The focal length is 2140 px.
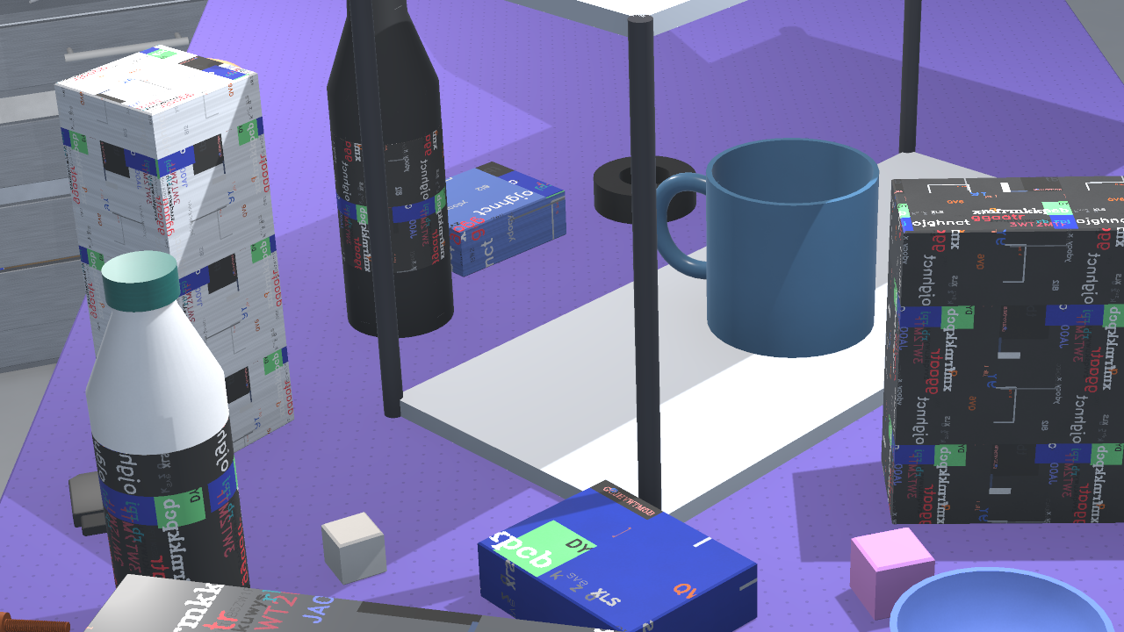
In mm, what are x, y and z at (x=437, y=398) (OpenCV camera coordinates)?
(-64, 43, 1097)

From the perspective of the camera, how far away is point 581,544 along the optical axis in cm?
93.5

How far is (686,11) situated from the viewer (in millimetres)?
892

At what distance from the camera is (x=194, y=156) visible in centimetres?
99.9

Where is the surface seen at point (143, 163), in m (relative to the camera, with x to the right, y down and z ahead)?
(-0.193, -0.070, 0.990)

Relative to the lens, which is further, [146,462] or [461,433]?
[461,433]

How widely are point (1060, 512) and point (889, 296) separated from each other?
12.6 cm

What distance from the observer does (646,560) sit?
92.2cm

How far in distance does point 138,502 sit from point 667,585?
8.79 inches

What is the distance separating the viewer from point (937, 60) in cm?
153.7

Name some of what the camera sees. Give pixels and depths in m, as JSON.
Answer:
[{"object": "bottle", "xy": [162, 434], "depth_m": 0.864}]

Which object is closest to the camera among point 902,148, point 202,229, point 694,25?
point 202,229

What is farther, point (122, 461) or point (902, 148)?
point (902, 148)

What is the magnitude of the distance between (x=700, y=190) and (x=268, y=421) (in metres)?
0.26

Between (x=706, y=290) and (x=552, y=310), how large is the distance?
0.09 meters

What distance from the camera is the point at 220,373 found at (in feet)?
2.90

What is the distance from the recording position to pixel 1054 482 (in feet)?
3.21

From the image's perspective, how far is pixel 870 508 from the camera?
1007 mm
